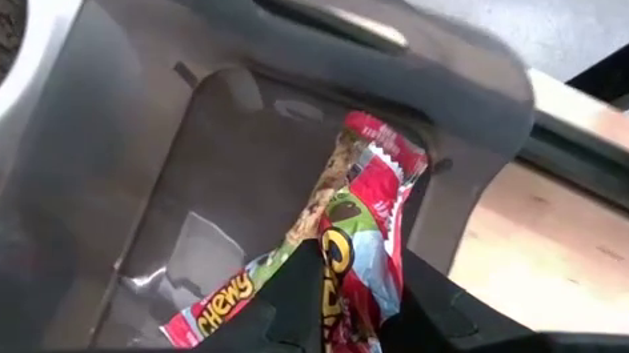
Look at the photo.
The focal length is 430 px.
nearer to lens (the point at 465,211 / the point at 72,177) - the point at 72,177
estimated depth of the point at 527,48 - 1.060 m
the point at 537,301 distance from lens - 0.192 m
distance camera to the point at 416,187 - 0.201 m
